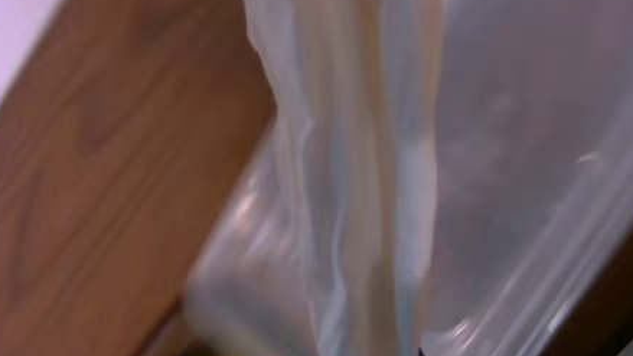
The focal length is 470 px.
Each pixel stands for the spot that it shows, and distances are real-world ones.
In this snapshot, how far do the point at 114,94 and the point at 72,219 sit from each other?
0.097 metres

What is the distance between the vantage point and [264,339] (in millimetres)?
300

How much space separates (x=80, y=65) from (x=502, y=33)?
30.0cm

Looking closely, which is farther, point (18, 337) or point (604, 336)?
point (18, 337)

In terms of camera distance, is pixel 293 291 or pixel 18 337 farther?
pixel 18 337

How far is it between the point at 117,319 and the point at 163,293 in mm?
43

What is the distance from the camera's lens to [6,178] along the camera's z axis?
38.7 cm

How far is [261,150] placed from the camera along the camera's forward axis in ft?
1.017

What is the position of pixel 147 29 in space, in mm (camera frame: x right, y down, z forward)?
(-118, -105, 347)

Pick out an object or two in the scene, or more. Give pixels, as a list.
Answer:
- crumpled white napkin [359, 149]
- clear tub [560, 121]

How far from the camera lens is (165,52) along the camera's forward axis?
0.341 m

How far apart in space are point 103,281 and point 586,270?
1.043ft

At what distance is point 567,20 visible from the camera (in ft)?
0.817

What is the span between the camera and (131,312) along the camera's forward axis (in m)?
0.339

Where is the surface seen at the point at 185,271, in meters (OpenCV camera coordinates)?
(-0.087, 0.063, 0.325)

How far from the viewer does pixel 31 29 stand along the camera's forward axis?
0.371 metres

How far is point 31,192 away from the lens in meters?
0.377

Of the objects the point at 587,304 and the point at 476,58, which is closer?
the point at 587,304
